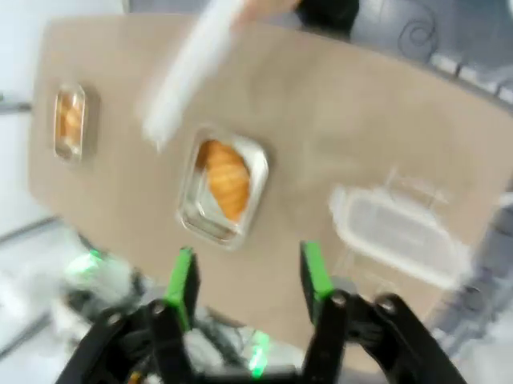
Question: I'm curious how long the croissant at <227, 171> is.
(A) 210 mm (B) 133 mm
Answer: (B) 133 mm

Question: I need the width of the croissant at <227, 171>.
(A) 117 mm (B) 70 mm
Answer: (B) 70 mm

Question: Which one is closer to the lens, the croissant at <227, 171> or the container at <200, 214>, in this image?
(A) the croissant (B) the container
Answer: (A) the croissant

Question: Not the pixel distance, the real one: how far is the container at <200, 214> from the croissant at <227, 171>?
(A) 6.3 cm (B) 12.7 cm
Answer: (B) 12.7 cm

